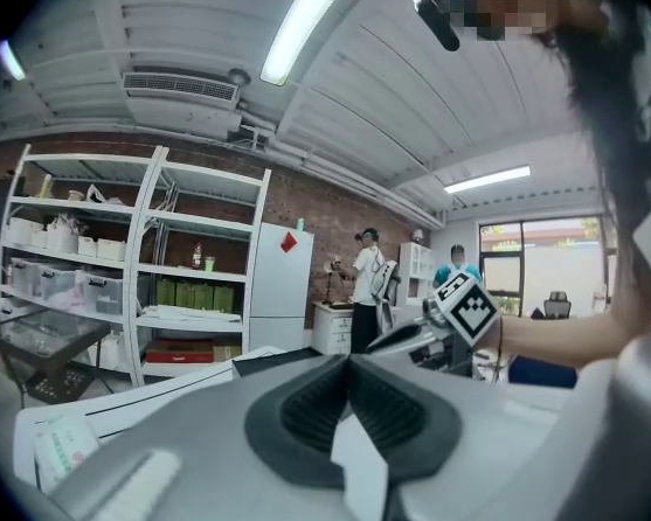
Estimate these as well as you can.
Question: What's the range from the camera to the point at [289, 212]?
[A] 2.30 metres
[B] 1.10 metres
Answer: A

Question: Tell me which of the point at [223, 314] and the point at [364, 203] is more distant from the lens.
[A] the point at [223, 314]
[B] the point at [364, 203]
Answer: B

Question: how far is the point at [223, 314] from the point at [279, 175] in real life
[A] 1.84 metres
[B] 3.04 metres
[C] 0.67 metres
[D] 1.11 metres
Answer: A

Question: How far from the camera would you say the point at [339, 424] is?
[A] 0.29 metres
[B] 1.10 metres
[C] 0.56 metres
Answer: A

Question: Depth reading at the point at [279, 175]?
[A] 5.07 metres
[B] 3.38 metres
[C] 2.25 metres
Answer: C

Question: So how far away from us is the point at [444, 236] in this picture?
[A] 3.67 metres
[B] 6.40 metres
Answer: A

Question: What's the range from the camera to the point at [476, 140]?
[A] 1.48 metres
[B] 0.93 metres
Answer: A

